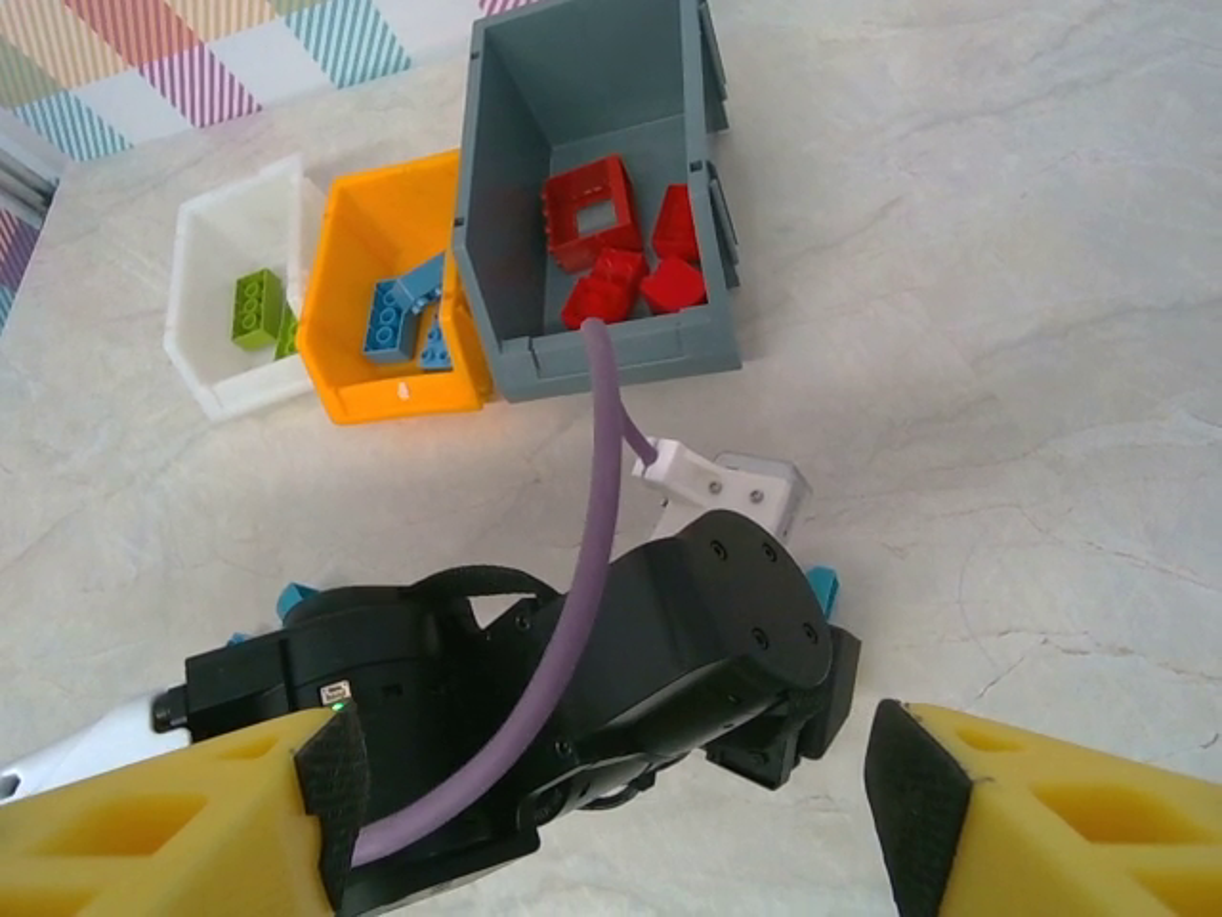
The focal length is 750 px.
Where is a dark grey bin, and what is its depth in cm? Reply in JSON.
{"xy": [575, 81], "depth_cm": 53.5}
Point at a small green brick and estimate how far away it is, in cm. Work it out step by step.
Location: (260, 291)
Endpoints: (255, 351), (262, 271)
Size in the image = sqrt((262 - 255)^2 + (351 - 271)^2) = 80 px
Actual size ≈ 7.0 cm
Depth = focal length * actual size / size in the image = 750 * 7.0 / 80 = 65.6 cm
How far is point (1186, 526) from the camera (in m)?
0.366
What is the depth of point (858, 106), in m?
0.518
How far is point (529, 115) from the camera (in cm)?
55.4
